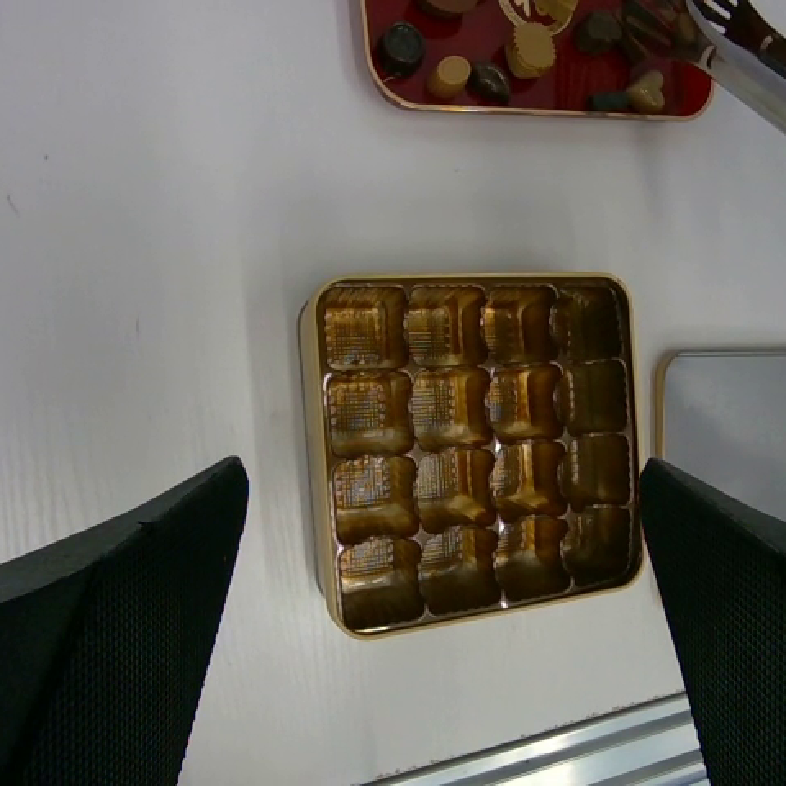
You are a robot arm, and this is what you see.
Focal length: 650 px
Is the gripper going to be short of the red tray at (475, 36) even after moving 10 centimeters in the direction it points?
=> Yes
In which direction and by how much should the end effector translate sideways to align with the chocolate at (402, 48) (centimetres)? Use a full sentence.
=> I need to move sideways to line up with the chocolate at (402, 48), and the move is 2.5 centimeters to the left.
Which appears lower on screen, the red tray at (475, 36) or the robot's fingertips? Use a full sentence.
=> In the photo, the robot's fingertips appear lower than the red tray at (475, 36).
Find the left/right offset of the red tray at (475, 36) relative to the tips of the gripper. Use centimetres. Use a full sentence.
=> With respect to the gripper tips, the lateral displacement of the red tray at (475, 36) is 1.8 centimeters to the right.
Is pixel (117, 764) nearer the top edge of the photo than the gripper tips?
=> No.
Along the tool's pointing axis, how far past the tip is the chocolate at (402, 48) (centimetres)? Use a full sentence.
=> The gripper's remaining advance to be level with the chocolate at (402, 48) is 30.1 centimeters.
